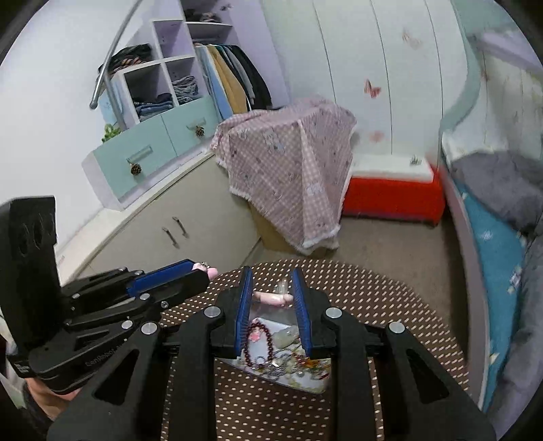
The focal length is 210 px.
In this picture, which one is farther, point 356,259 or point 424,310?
point 356,259

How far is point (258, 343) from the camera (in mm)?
267

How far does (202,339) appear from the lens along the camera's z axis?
0.062 metres

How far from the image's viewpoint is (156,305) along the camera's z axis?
0.105 metres

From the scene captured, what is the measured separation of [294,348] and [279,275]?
0.143m

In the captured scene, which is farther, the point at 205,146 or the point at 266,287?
the point at 205,146

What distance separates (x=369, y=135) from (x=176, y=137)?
4.114 ft

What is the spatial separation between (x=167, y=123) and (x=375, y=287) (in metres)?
1.013

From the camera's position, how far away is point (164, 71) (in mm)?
738

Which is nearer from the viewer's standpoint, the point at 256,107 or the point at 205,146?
the point at 205,146

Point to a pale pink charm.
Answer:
(273, 299)

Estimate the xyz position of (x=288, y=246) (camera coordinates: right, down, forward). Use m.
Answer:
(0.112, 0.158, 1.296)

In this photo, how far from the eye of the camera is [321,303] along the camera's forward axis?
0.088 meters

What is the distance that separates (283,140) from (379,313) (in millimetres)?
784

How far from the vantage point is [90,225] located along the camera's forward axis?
77.0 centimetres

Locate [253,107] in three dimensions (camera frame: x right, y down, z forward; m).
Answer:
(-0.112, -0.737, 1.216)

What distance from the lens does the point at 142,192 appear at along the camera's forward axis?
784 mm

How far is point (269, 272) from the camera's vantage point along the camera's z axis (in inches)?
14.80
